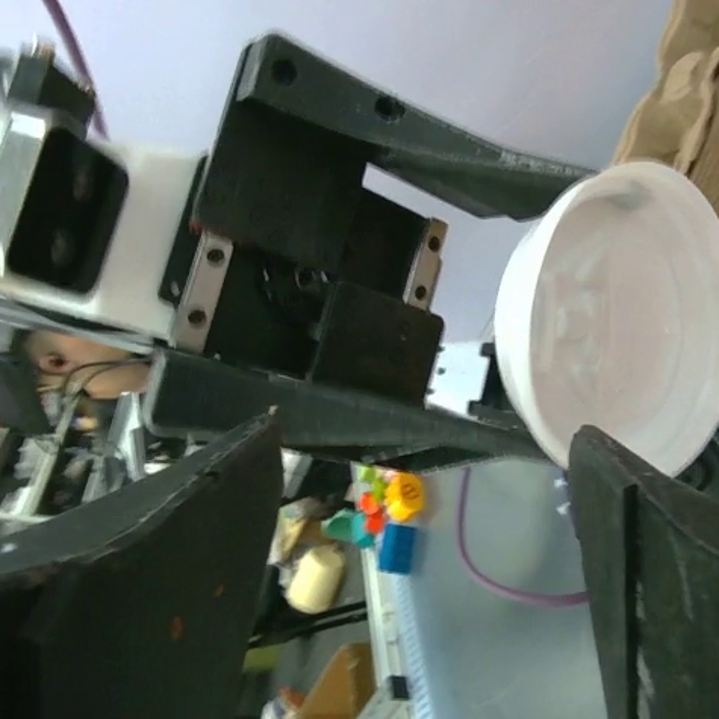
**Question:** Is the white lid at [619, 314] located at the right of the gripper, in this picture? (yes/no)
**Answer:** yes

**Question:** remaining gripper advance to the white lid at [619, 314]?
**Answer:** approximately 1.7 in

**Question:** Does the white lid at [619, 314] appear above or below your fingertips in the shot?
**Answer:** above

